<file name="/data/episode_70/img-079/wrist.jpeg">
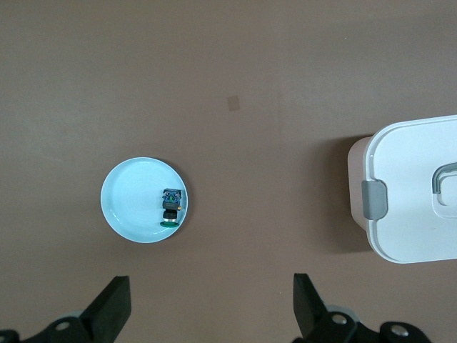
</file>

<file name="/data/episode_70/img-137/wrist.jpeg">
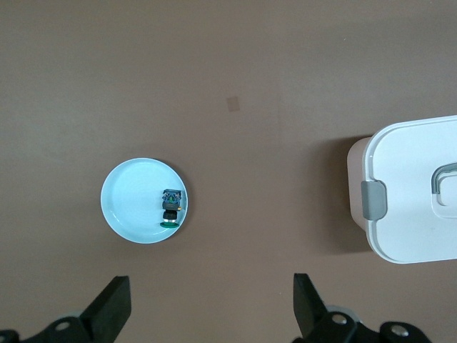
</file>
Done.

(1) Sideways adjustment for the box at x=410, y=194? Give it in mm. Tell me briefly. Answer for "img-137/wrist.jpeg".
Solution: 301 millimeters right, more or less.
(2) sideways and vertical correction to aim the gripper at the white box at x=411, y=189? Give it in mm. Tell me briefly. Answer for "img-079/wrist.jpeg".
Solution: 301 millimeters right and 13 millimeters up, roughly.
